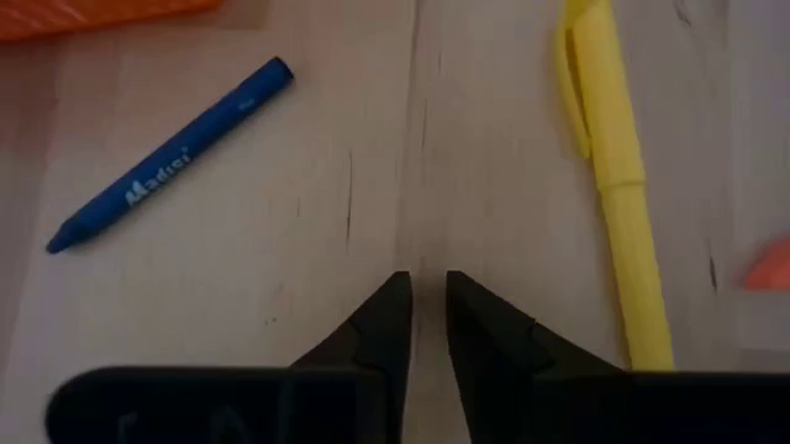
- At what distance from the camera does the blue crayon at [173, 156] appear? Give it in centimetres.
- Roughly 10.9 centimetres.
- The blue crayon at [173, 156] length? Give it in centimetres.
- I'd guess 8.3 centimetres.
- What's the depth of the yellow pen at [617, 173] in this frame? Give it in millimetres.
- Looks like 96 millimetres.
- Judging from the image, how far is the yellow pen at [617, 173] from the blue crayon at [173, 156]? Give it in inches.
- My estimate is 4.6 inches.
